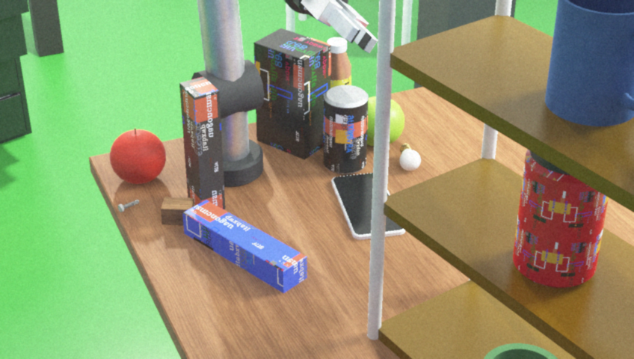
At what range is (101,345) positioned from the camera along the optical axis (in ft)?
8.086

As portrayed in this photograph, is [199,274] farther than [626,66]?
Yes

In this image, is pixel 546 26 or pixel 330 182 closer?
pixel 330 182

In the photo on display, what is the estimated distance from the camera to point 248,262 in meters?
1.427

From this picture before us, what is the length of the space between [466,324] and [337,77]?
0.539m

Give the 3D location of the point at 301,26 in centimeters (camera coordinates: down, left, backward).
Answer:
(-55.1, 5.5, -390.9)

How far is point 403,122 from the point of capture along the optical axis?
1.688 m

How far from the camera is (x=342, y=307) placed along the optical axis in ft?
4.515

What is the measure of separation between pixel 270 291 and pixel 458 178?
0.999 ft

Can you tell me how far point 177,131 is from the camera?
3277 mm

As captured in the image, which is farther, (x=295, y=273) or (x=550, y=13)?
(x=550, y=13)

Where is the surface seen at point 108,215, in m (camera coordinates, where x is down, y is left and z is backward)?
(0.097, 0.557, -2.899)

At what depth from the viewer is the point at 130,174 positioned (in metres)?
1.579

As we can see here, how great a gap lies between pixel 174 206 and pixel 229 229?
10.7cm

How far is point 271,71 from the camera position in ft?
5.361

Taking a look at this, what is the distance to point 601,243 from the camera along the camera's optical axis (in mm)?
1153

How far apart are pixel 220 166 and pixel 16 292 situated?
1288 millimetres

